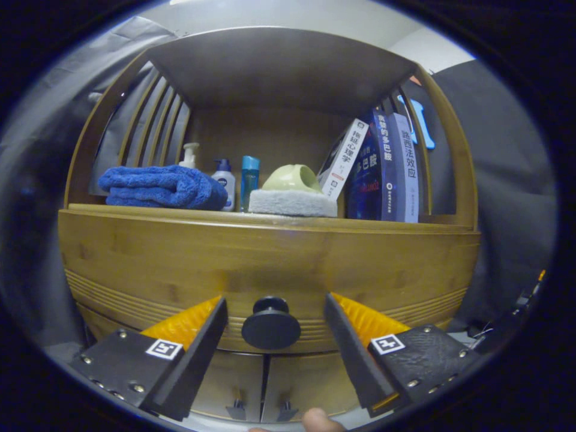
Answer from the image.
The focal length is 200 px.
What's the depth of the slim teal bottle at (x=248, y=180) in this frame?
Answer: The depth is 0.417 meters.
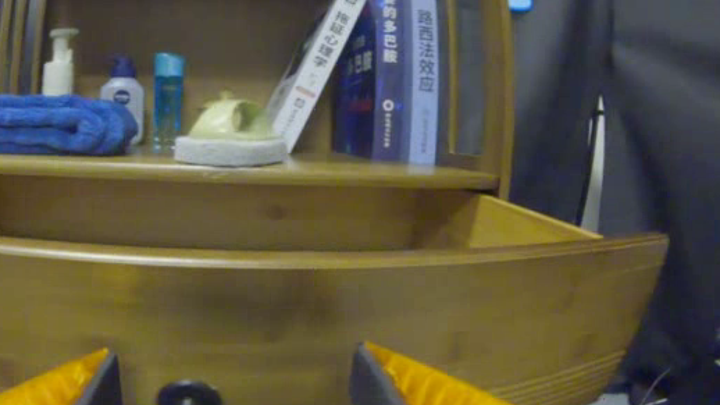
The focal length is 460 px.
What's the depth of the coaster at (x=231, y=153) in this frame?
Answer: The depth is 0.340 meters.
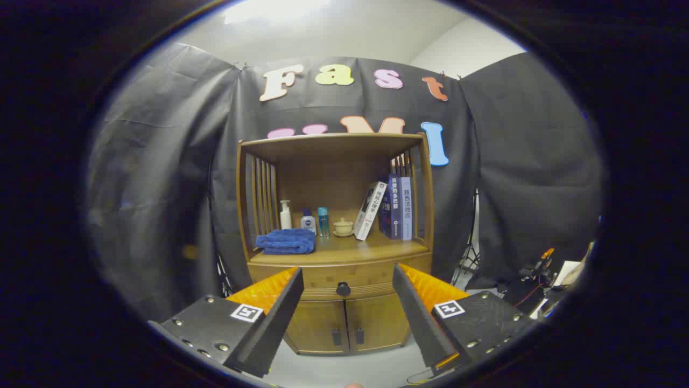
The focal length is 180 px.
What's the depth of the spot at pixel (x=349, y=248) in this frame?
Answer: The depth is 0.570 meters.
